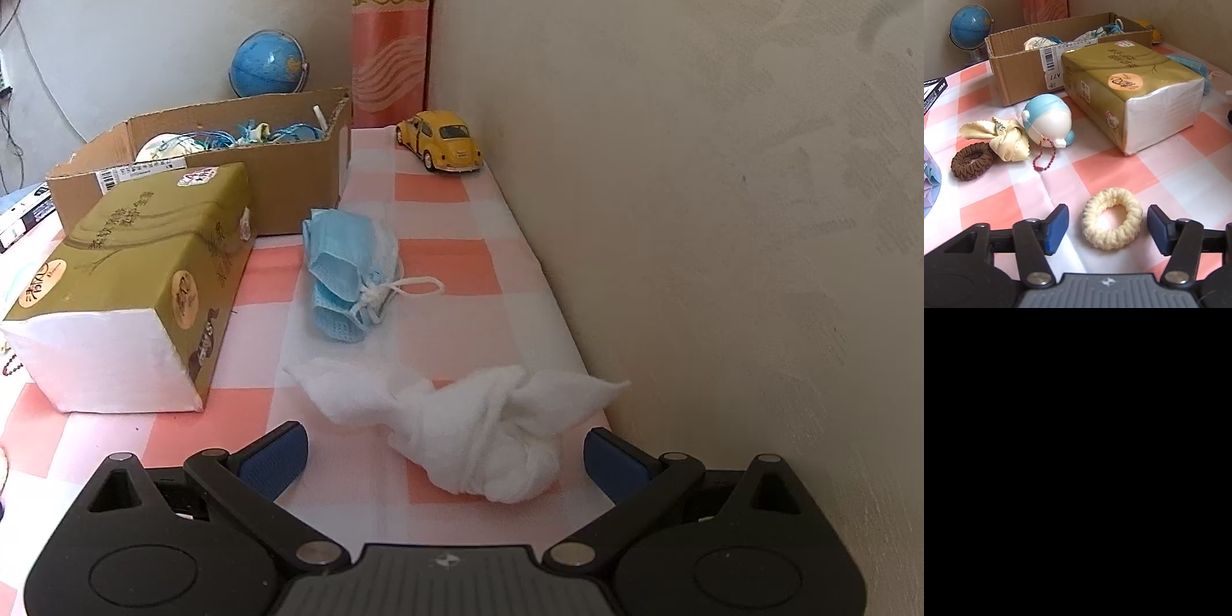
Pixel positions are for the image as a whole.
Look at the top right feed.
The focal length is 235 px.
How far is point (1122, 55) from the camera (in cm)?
23.1
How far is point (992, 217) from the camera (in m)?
0.17
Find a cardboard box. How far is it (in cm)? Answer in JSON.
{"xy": [1022, 71], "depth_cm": 25.3}
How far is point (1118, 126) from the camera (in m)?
0.19
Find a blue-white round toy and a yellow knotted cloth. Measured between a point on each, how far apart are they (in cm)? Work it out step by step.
Blue-white round toy: at (1047, 120), depth ≈ 19.6 cm
Yellow knotted cloth: at (1000, 139), depth ≈ 19.4 cm
Offset across the image ≈ 4.6 cm
Depth offset = 19.6 − 19.4 = 0.2 cm
Total distance = √(offset across the image² + depth offset²) = √(4.6² + 0.2²) = 4.6 cm
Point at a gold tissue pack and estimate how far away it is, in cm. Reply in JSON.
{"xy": [1129, 93], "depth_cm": 17.7}
